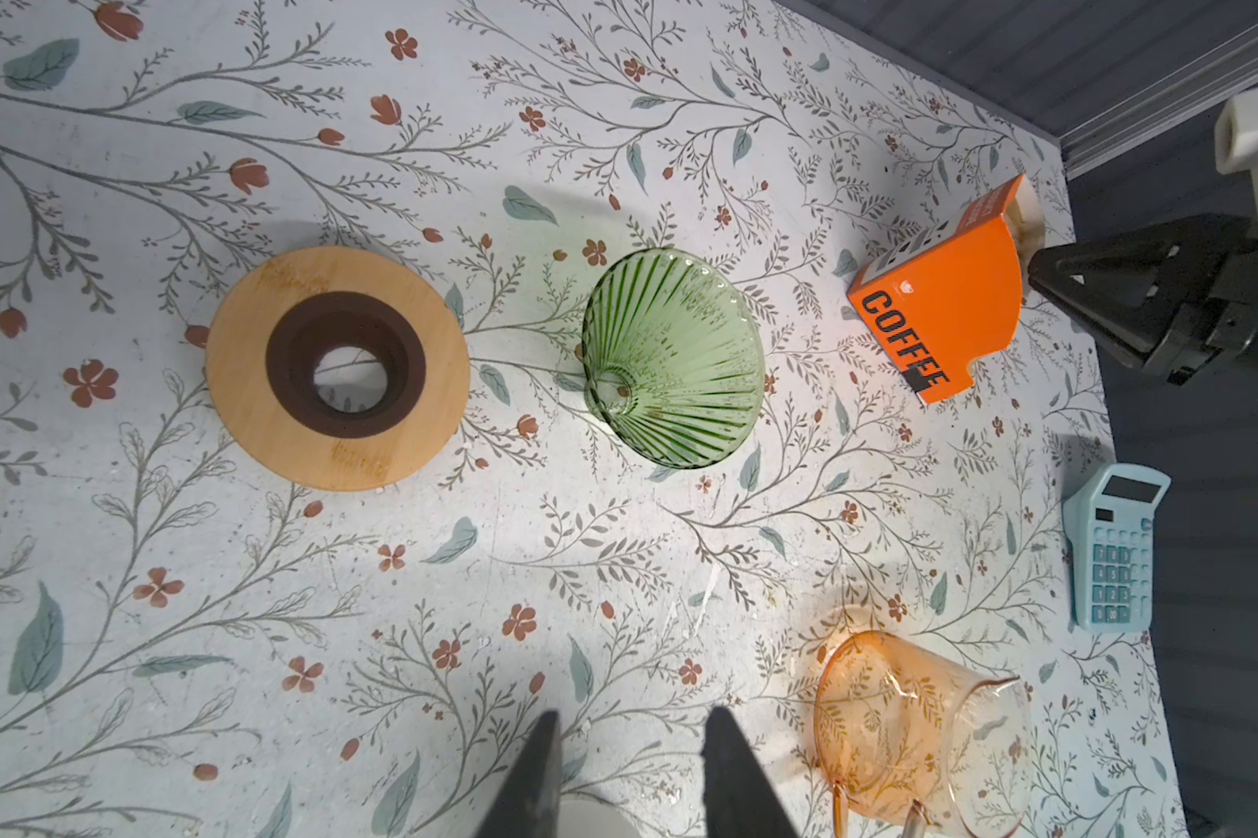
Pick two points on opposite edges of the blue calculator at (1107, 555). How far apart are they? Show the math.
Physical span ≈ 14.5 cm
Edge pixels: (1097, 632), (1121, 464)
Span in the image = √((1121 − 1097)² + (632 − 464)²) = 170 px
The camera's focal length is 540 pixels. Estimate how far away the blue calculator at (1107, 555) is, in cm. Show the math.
Distance = focal length × physical span / span in the image = 540 × 14.5 / 170 = 46.1 cm
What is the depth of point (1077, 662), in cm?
48.1
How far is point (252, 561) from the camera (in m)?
0.223
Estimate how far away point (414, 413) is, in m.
0.237
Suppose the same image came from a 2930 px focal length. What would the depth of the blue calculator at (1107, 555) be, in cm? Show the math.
Distance = focal length × physical span / span in the image = 2930 × 14.5 / 170 = 249.9 cm
